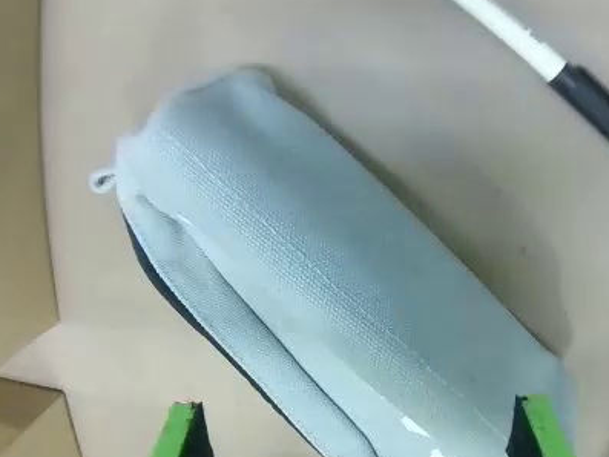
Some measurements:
distance from camera to the grey pouch at (x=332, y=307)? No need to be exact.
~17 cm
Of the two, the point at (x=45, y=454) and the white marker at (x=516, y=45), which is closest to the camera?
the white marker at (x=516, y=45)
How much larger is the depth of the point at (x=194, y=48) than that of the point at (x=545, y=74)? No need to be exact.
~3 cm
Tell me which of the point at (x=287, y=152) and the point at (x=542, y=226) sits nearer to the lens.
the point at (x=287, y=152)
